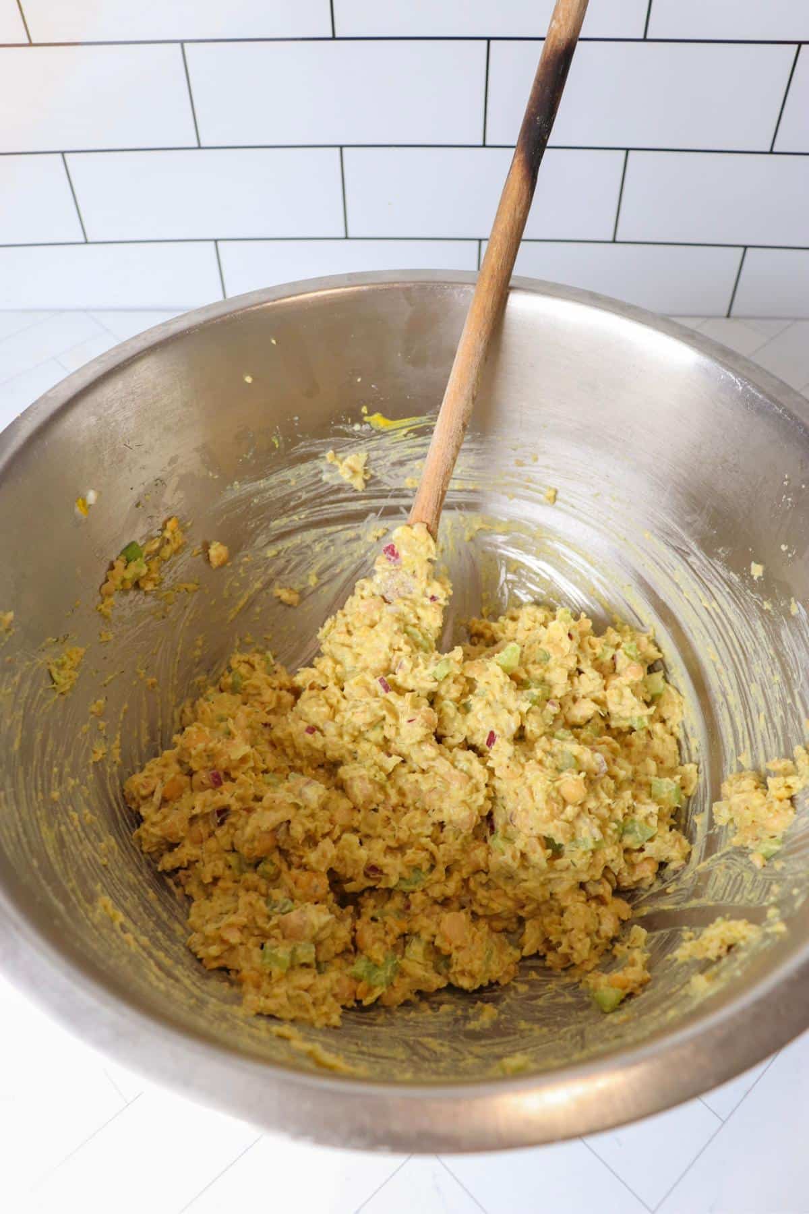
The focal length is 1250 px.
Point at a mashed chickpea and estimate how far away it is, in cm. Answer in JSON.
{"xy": [417, 802], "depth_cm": 48.6}
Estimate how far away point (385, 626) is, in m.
0.515
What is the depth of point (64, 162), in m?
0.608
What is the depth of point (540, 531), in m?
0.556
